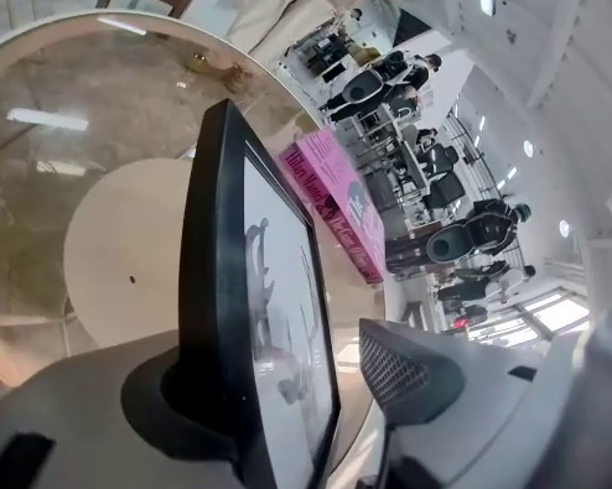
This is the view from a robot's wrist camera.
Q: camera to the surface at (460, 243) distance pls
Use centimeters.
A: Approximately 152 cm.
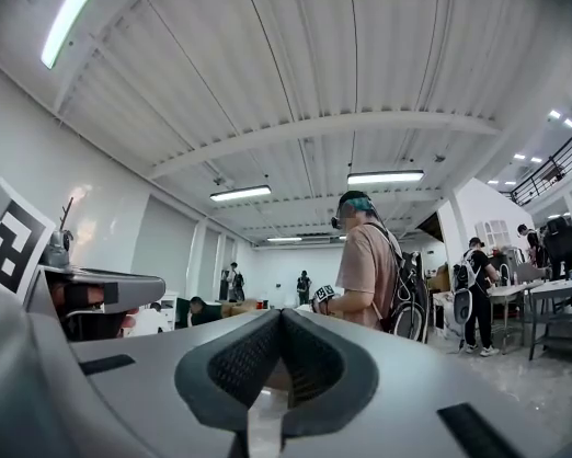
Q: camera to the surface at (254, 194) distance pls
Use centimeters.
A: Approximately 273 cm.
